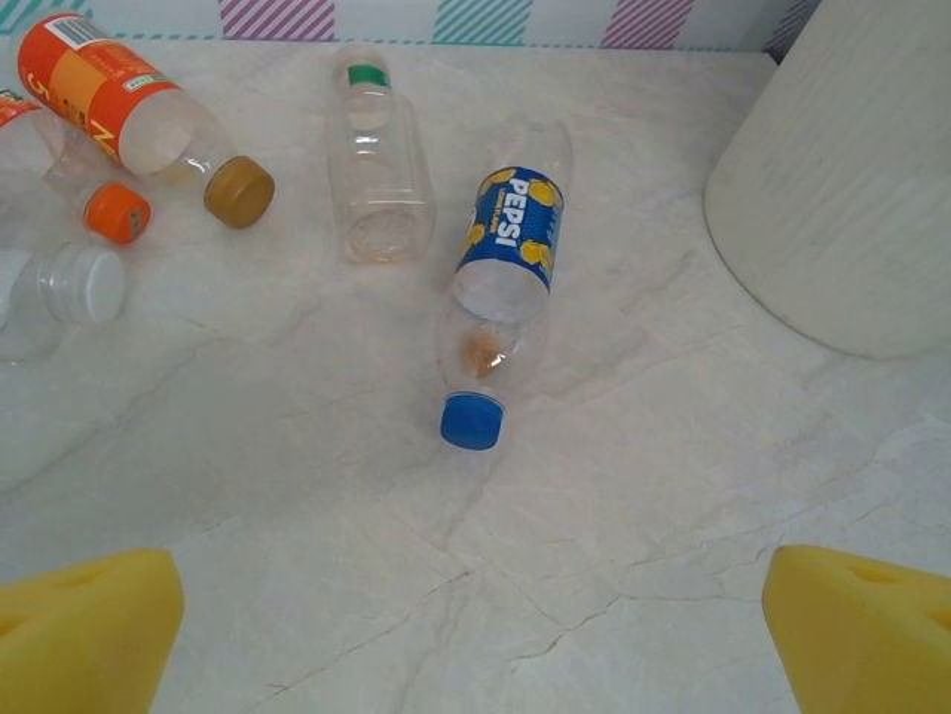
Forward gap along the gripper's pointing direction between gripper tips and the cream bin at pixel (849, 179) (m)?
0.282 m
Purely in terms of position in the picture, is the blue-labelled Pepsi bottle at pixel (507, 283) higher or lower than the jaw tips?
Higher
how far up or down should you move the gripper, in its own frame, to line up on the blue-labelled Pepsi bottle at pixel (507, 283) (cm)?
Down by 3.0 cm
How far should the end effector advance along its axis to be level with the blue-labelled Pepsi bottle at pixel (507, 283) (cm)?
23.6 cm
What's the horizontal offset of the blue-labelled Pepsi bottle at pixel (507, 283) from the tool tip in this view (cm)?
Right by 2.2 cm
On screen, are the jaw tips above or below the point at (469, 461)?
Below
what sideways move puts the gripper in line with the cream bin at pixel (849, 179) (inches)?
Right by 8.8 in
